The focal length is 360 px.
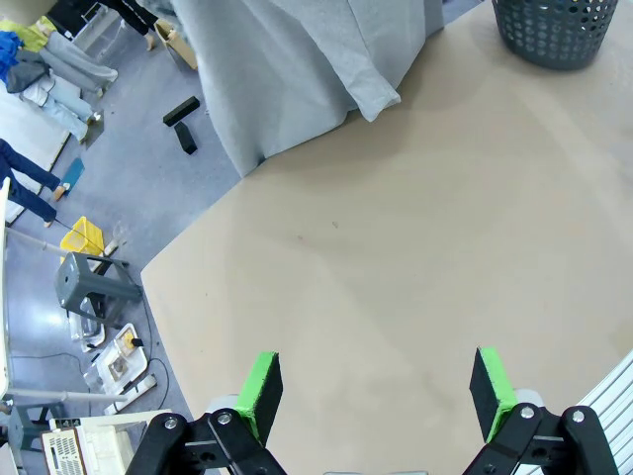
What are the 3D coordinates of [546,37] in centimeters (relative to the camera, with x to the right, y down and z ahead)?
(33.9, -30.1, 38.4)

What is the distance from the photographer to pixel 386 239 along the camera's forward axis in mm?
479

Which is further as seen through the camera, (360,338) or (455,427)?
(360,338)

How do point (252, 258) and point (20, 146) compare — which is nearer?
point (252, 258)

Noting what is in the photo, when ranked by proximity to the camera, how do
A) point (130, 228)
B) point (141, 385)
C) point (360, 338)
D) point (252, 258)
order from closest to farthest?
point (360, 338)
point (252, 258)
point (141, 385)
point (130, 228)

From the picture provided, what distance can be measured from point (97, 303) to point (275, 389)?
2.032 metres

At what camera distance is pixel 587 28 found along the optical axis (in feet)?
1.100

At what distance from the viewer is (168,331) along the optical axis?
581 millimetres

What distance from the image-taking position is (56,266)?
2.187 metres

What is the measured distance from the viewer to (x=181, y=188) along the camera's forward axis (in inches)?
74.64

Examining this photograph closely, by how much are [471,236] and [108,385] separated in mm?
1947

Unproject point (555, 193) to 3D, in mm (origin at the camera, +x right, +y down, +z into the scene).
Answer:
(321, -65, 401)

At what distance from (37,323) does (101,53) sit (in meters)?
3.033

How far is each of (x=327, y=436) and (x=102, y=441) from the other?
3.766ft

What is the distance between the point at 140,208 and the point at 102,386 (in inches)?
42.55

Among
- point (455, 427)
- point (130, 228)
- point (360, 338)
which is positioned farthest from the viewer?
point (130, 228)

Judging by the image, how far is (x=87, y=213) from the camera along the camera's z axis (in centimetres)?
225.5

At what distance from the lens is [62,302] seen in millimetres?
1485

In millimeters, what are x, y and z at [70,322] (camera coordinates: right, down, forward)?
(-1420, 462, 1705)

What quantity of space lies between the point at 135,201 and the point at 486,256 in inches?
83.56

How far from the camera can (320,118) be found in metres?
0.535

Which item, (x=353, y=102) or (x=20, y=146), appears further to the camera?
(x=20, y=146)

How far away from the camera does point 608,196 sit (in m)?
0.366
